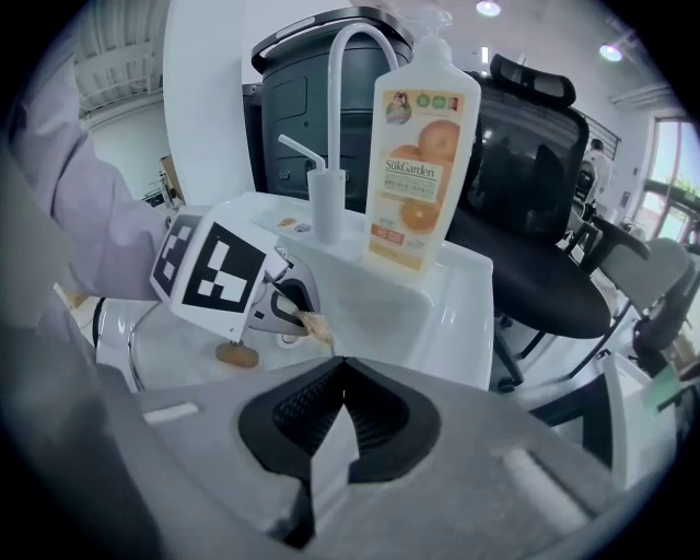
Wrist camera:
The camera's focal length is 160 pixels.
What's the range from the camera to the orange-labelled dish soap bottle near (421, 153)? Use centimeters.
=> Maybe 11.9 centimeters.
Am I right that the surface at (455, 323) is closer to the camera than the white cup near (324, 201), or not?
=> Yes
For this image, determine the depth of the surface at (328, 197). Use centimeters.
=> Looks like 22.4 centimeters.
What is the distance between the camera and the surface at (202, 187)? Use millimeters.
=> Close to 396 millimeters.
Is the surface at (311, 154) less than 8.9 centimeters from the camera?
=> No
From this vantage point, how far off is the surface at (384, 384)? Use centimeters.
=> It's 7.1 centimeters away.
